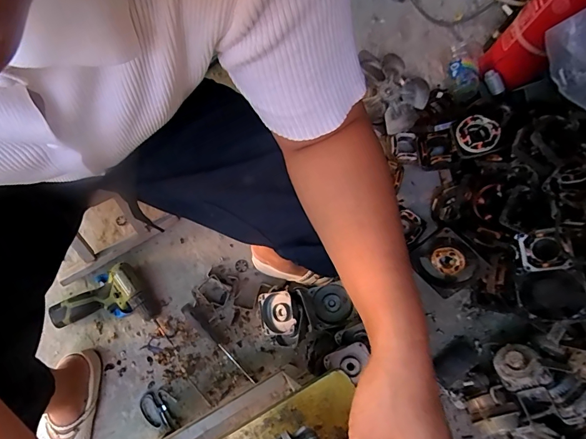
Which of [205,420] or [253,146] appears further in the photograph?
[205,420]

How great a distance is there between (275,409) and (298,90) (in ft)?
1.000

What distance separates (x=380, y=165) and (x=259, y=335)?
58.9 cm

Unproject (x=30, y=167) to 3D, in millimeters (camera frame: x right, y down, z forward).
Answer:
(-211, -42, 281)

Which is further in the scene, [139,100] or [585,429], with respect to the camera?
[585,429]

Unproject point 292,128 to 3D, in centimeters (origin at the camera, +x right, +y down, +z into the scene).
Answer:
(-0.3, -7.3, 31.5)

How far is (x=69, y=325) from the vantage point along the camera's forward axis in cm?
75.8

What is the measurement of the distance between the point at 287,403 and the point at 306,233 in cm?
17.8

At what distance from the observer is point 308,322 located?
0.721 meters

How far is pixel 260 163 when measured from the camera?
15.95 inches

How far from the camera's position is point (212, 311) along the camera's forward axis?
80.8 cm

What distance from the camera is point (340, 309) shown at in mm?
771

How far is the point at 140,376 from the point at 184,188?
1.658ft

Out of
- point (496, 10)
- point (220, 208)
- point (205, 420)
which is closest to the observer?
point (220, 208)

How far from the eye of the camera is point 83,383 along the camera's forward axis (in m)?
0.665

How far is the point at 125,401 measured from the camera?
0.738 metres

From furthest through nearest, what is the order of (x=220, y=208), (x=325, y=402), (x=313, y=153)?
(x=220, y=208)
(x=325, y=402)
(x=313, y=153)

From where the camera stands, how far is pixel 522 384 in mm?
764

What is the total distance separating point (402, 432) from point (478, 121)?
2.488ft

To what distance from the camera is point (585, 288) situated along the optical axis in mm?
817

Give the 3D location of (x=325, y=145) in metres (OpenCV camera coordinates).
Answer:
(0.025, -0.062, 0.335)

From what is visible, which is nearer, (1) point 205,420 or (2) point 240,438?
(2) point 240,438

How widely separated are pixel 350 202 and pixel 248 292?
0.562 meters
